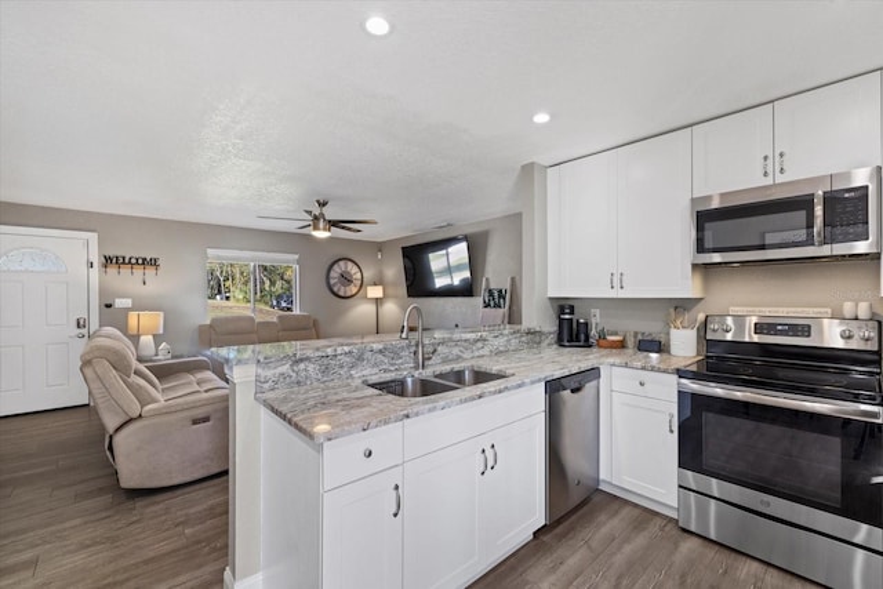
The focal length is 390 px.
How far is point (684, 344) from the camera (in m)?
2.695
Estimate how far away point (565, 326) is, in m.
3.295
